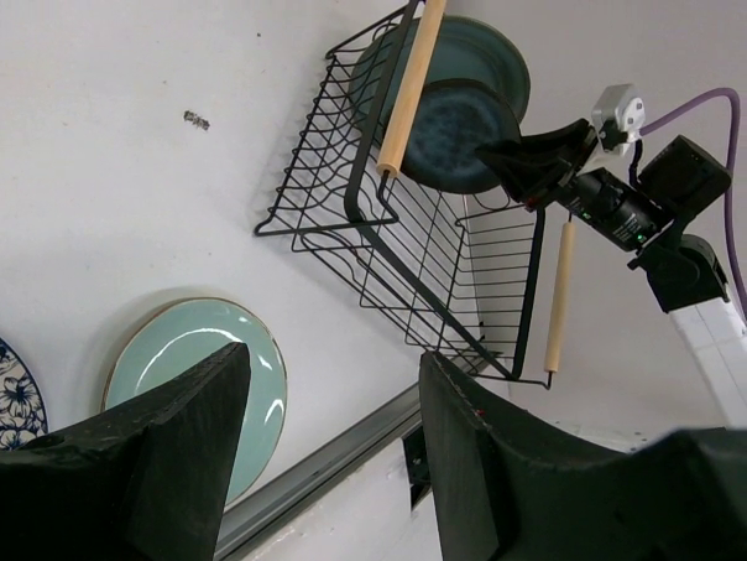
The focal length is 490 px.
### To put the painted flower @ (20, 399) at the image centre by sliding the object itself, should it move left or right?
Right

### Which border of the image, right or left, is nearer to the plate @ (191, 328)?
Left

